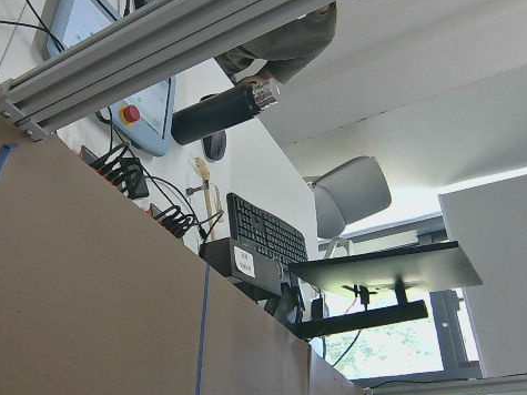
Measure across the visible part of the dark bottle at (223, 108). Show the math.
Real size ≈ 6.5 cm
Endpoints: (218, 94), (231, 125)
Size in pixels = √((231 - 218)² + (125 - 94)²) = 34 px
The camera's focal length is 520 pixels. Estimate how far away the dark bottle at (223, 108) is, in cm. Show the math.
Distance from the camera = focal length · real size / size in pixels = 520 · 6.5 / 34 = 99.4 cm
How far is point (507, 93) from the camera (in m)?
2.09
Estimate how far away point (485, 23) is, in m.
2.12
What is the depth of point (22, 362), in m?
0.49
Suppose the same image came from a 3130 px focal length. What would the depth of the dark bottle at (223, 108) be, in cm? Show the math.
Distance from the camera = focal length · real size / size in pixels = 3130 · 6.5 / 34 = 598.4 cm
